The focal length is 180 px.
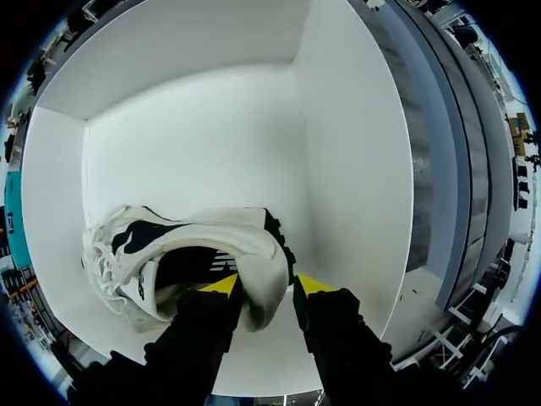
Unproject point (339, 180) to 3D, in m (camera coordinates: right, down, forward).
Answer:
(0.052, -0.020, 0.124)

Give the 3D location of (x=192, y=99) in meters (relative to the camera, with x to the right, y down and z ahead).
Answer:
(-0.094, -0.133, 0.177)

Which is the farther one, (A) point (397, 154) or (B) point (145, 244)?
(B) point (145, 244)

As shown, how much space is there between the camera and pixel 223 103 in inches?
7.07

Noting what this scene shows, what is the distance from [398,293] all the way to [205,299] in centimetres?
9.5

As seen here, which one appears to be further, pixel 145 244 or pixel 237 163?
pixel 237 163

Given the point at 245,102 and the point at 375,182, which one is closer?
the point at 375,182

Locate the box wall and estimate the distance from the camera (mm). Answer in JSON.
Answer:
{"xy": [355, 152], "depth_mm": 96}

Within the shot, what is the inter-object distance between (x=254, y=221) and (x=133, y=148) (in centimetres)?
18.9

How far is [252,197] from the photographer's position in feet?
0.629

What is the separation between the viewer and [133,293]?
0.320 ft

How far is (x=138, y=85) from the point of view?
0.153m

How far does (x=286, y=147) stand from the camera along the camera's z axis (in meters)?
0.188

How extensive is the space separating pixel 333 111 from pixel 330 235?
104 millimetres

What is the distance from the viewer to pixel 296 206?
0.195m

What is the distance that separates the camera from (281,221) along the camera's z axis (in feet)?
0.641

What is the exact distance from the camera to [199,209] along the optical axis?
0.191 m

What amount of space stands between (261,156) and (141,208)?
162 mm

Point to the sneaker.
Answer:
[170, 263]
